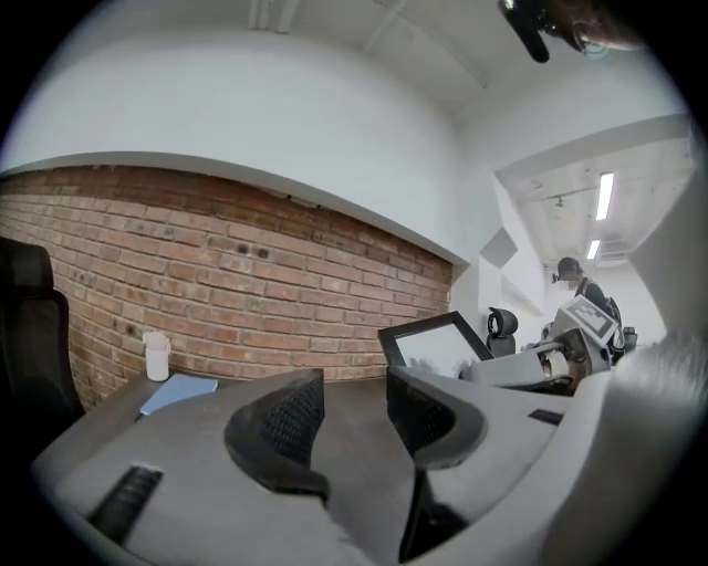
**Question:** what depth is the spot at pixel <330, 230> at
[cm] A rough figure will do.
**Answer:** 67

**Question:** Give me the range from the camera to the spot at pixel <341, 155>. [cm] A rough figure will do.
**Answer:** 55

**Question:** i need the depth for the spot at pixel <423, 238>
[cm] A rough figure will do.
**Answer:** 74

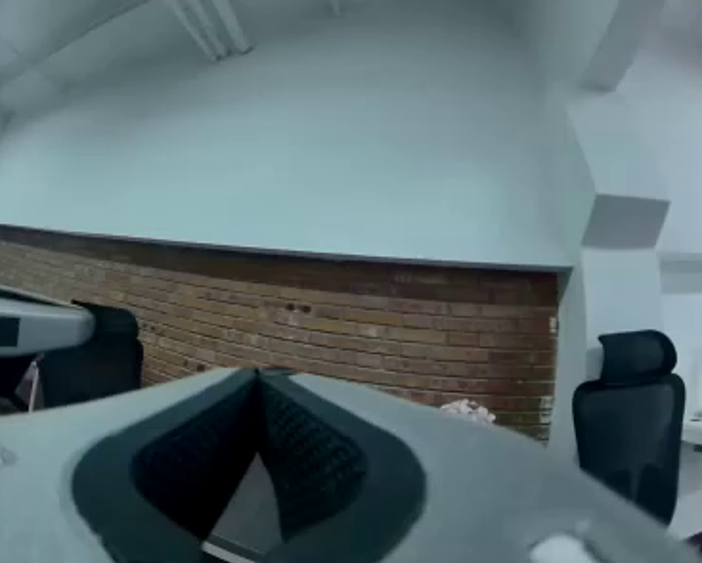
**Question:** what depth is the spot at pixel <406, 79> at
[cm] A rough figure will do.
**Answer:** 134

**Question:** Give me the range from the camera to the spot at pixel <104, 192>. [cm] A rough figure will do.
**Answer:** 135

**Question:** i need the depth for the spot at pixel <127, 267>
[cm] A rough figure will do.
**Answer:** 139

